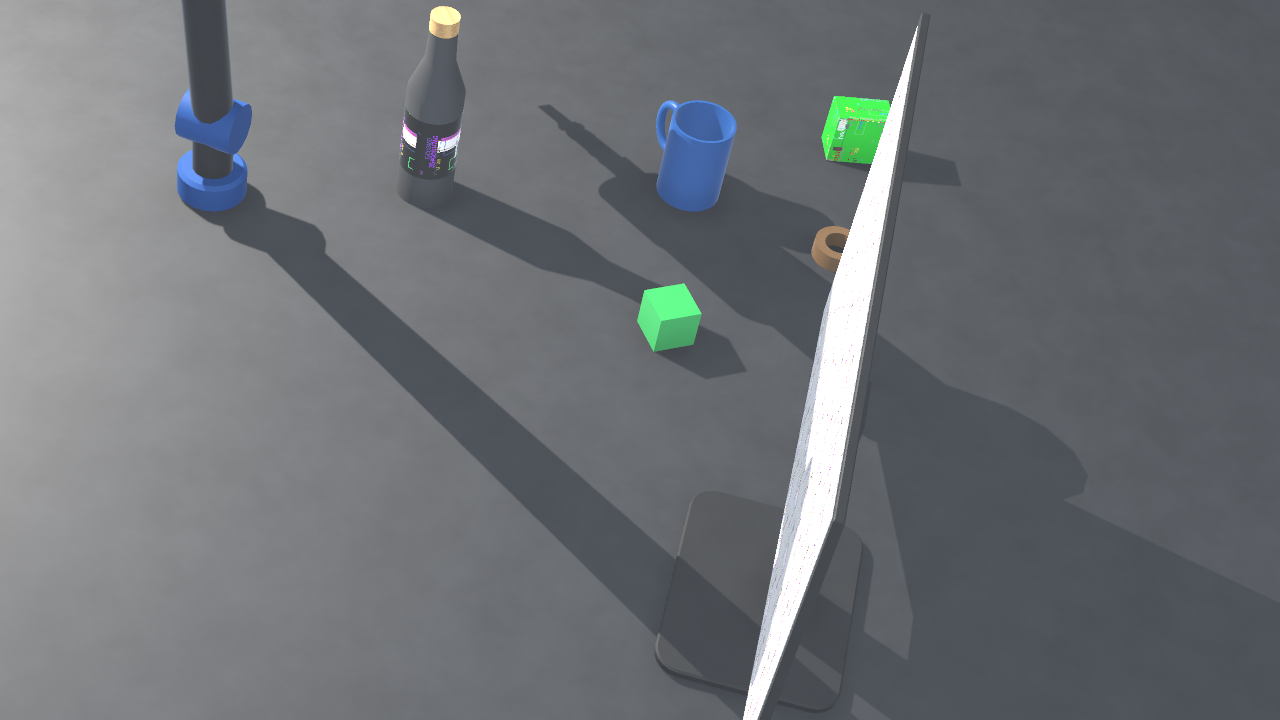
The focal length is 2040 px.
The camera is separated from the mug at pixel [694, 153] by 218 cm.
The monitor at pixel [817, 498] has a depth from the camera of 150 cm.
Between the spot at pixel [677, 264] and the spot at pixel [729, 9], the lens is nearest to the spot at pixel [677, 264].
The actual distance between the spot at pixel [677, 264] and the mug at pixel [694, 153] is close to 12 cm.
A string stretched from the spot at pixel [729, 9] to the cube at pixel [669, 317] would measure 61 cm.
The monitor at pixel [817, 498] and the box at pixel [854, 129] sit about 89 cm from each other.
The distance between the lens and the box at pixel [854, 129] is 230 cm.
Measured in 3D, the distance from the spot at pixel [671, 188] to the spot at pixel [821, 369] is 47 cm.
